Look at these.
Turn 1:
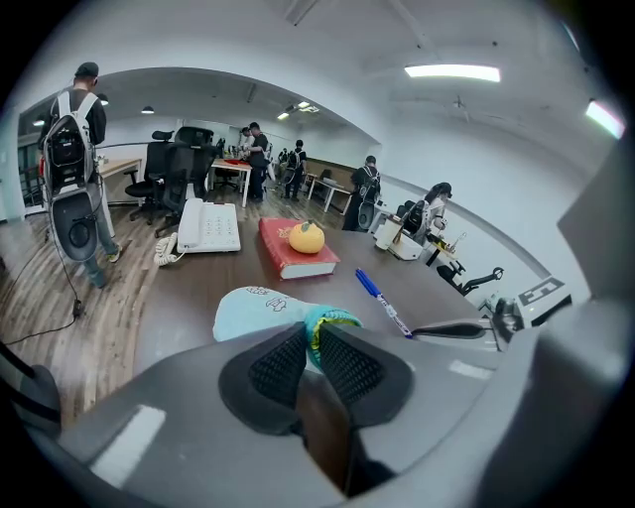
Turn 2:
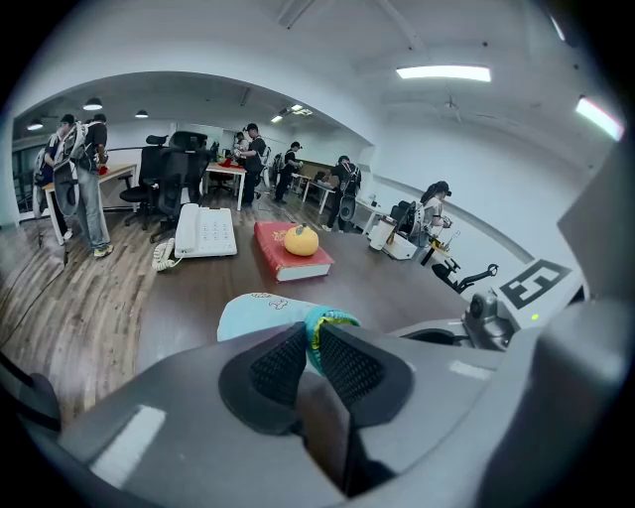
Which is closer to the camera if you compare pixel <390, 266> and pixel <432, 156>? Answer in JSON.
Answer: {"estimate": "pixel <390, 266>"}
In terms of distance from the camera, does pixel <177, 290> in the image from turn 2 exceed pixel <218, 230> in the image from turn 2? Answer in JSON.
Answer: {"estimate": false}
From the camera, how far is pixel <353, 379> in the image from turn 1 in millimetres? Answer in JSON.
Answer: {"estimate_mm": 72}
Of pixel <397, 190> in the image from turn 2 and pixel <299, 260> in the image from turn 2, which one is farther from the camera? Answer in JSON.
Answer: {"estimate": "pixel <397, 190> in the image from turn 2"}
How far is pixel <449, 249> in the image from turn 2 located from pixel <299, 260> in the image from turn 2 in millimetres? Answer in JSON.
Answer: {"estimate_mm": 2958}
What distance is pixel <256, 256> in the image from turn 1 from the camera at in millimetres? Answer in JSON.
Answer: {"estimate_mm": 400}
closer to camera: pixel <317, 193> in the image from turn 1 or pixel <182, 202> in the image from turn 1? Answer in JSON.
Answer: {"estimate": "pixel <182, 202> in the image from turn 1"}
